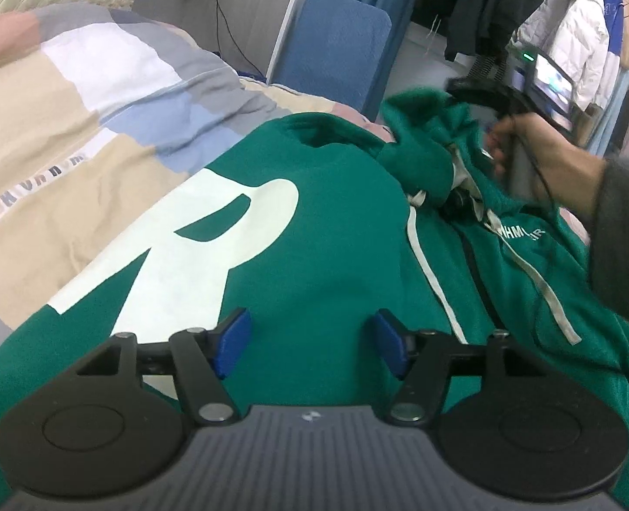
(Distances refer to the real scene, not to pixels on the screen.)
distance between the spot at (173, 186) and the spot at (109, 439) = 24.2 cm
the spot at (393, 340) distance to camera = 11.5 cm
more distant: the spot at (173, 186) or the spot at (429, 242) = The spot at (429, 242)
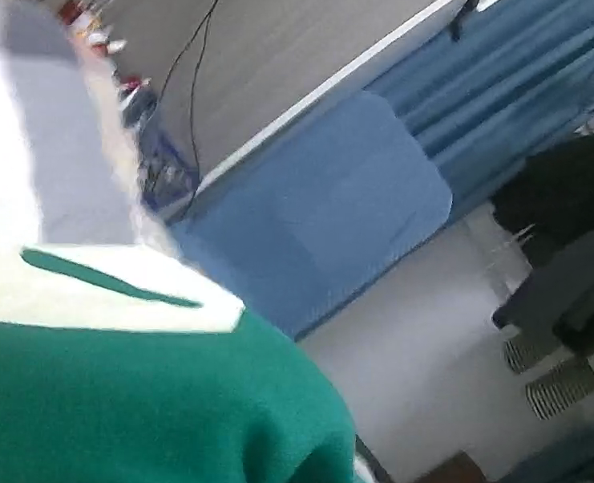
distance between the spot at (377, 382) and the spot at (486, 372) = 46.8 cm
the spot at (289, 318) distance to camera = 142.6 cm
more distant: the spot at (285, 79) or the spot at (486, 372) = The spot at (486, 372)
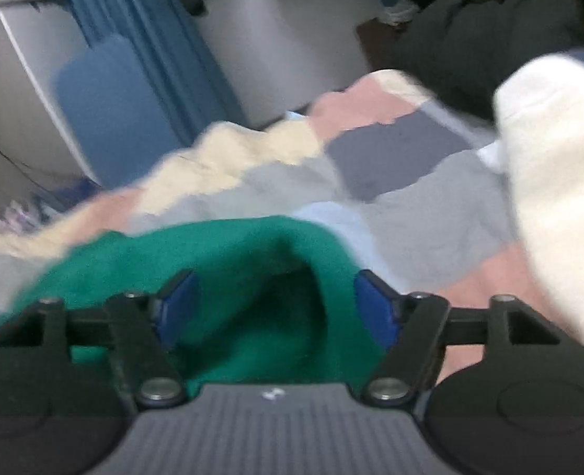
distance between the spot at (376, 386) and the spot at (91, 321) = 6.4 cm
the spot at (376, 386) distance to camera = 6.2 cm
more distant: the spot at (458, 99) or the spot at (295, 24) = The spot at (295, 24)
